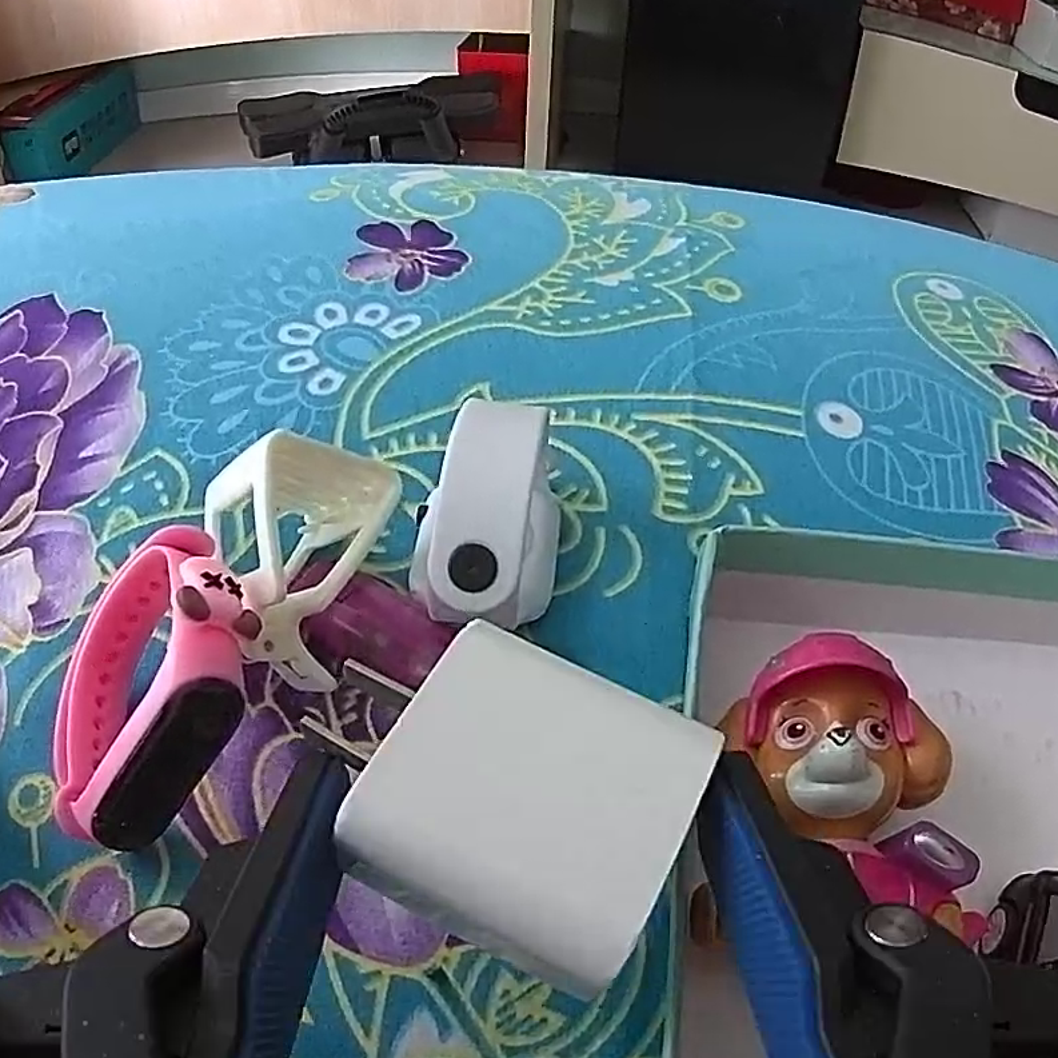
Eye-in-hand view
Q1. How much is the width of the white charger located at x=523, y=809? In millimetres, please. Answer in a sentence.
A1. Edge to edge, the white charger located at x=523, y=809 spans 42 millimetres.

